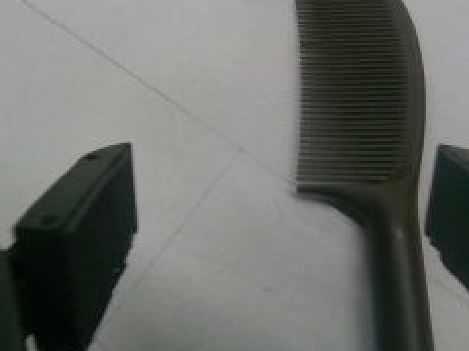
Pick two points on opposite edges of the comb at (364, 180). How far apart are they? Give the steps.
Physical size ~ 4.7 cm
Opposite edges: (296, 183), (418, 178)
Apparent size = sqrt((418 - 296)**2 + (183 - 178)**2) = 122 px
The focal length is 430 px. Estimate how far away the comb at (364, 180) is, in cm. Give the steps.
Depth = focal length * physical size / apparent size = 430 * 4.7 / 122 = 16.6 cm
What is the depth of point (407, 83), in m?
0.18
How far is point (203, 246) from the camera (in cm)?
16.7
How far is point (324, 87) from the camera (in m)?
0.18
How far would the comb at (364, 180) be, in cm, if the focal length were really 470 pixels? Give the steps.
Depth = focal length * physical size / apparent size = 470 * 4.7 / 122 = 18.1 cm
